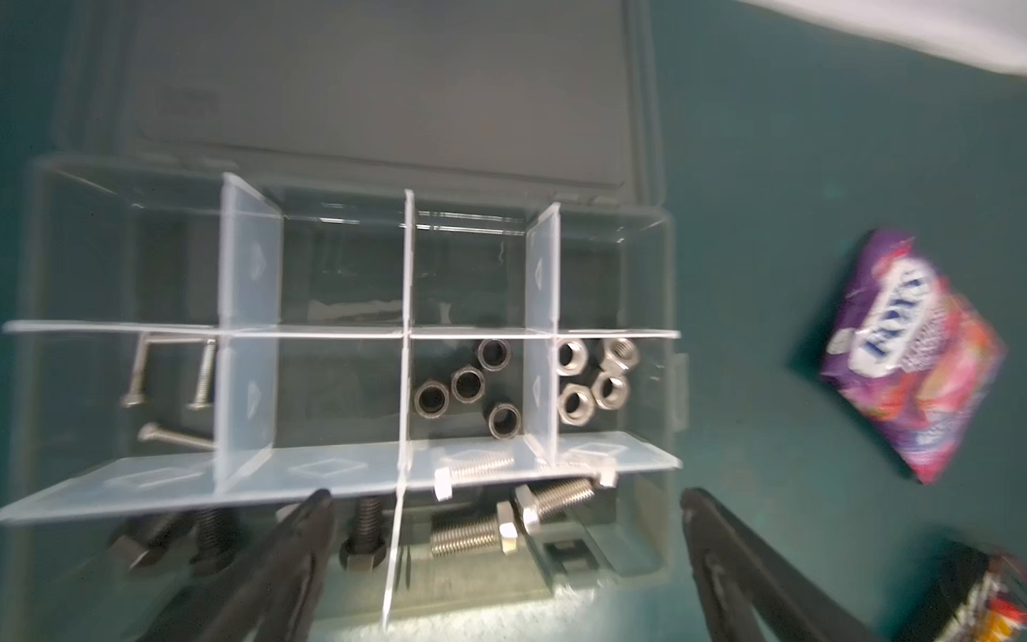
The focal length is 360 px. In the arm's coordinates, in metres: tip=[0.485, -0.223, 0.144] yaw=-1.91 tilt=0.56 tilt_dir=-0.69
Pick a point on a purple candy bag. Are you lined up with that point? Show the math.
Purple candy bag: pixel (910, 357)
Spot straight below the gripper: (460, 412)
Gap right in the picture ≈ 0.331 m
Gap up in the picture ≈ 0.026 m
Picture right, in the arm's axes = (cos(yaw), sin(yaw)) = (cos(-1.91), sin(-1.91)) = (-0.333, -0.943)
Picture up, in the arm's axes = (-sin(yaw), cos(yaw)) = (0.943, -0.333)
Move = gap right × picture right + gap up × picture up = 0.331 × (-0.333, -0.943) + 0.026 × (0.943, -0.333) = (-0.086, -0.321) m
New position = tip + move = (0.485, -0.223) + (-0.086, -0.321) = (0.399, -0.544) m
Length of the move = √((-0.086)² + (-0.321)²) = 0.332 m
Lined up (within 0.02 m)? 0.332 ≥ 0.02, so no
